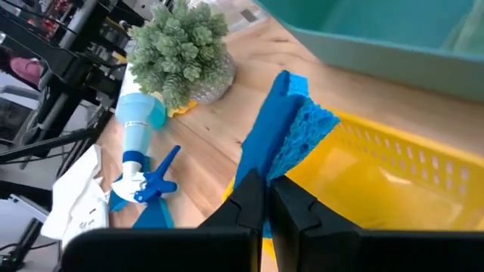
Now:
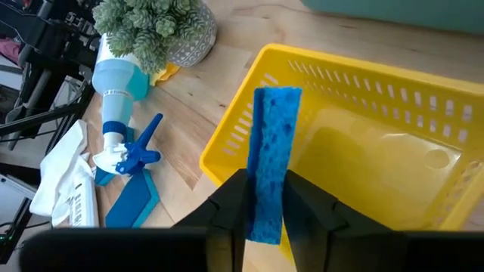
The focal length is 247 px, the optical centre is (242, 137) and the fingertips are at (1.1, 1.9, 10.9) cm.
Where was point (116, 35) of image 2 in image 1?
[148, 77]
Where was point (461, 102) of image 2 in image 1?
[459, 165]
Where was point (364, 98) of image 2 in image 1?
[374, 150]
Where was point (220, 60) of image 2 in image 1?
[236, 99]
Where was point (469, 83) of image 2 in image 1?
[465, 152]
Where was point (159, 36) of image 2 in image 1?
[186, 79]
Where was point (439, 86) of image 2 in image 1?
[439, 151]
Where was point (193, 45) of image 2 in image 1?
[214, 86]
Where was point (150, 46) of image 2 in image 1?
[177, 88]
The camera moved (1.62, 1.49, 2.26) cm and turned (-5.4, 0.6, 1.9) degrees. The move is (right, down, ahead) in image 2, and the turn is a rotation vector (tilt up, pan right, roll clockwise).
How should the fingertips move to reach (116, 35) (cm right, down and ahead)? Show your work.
Match in image 1: (148, 77)
Lens distortion: small
With the camera's turn undone = (148, 77) rotated by (5.4, -0.6, -1.9) degrees = (140, 55)
Shift in x = 140 - 116 = 24 px
Pixels from centre = 140 - 242 = -102 px
Depth = (focal length * move right - pixels from centre * move ahead) / shift = (247 * 1.62 - (-102) * 2.26) / 24 = (400.14 - (-230.52)) / 24 = 630.66 / 24 = 26.3 cm
Right of the camera ~ -13.5 cm
Down from the camera ~ -11.0 cm
Offset = (right, down, depth) - fingertips = (-13.5, -11.0, 26.3) - (1.1, 1.9, 10.9) = (-14.6, -12.9, 15.4) cm
Would the fingertips close on that exact spot? no
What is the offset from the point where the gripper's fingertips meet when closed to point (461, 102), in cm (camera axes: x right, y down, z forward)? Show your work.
Match in image 1: (459, 165)
Lens distortion: small
With the camera's turn undone = (459, 165) rotated by (5.4, -0.6, -1.9) degrees = (454, 134)
Shift in y = 134 - 102 = 32 px
Pixels from centre = 134 - 137 = -3 px
Depth = (focal length * move down - pixels from centre * move ahead) / shift = (247 * 1.49 - (-3) * 2.26) / 32 = (368.03 - (-6.78)) / 32 = 374.81 / 32 = 11.7 cm
Right of the camera = (x - centre x) * depth / focal length = (461 - 242) * 11.7 / 247 = 10.4 cm
Down from the camera = (y - centre y) * depth / focal length = (102 - 137) * 11.7 / 247 = -1.7 cm
Offset = (right, down, depth) - fingertips = (10.4, -1.7, 11.7) - (1.1, 1.9, 10.9) = (9.3, -3.6, 0.8) cm
Would the fingertips close on that exact spot? no
